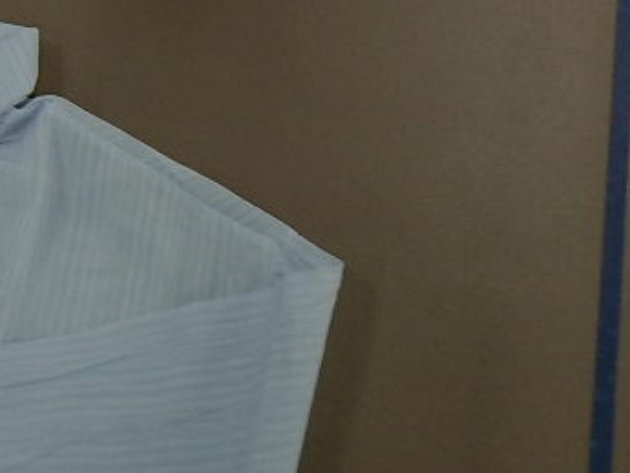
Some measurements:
How far is it from the surface at (294, 218) over to the surface at (13, 137) (centimeters)? Number only. -> 15.1
How far is the surface at (302, 278) from the surface at (73, 245) (centimeters)? Number only. -> 11.5
the depth at the surface at (265, 362) (centimeters)? Number only. -> 39.2
Determine whether the surface at (302, 278) is positioned at a distance of less than 20cm from the camera. Answer yes or no. -> no
distance from camera to the surface at (514, 373) (centimeters)? Number only. -> 39.0
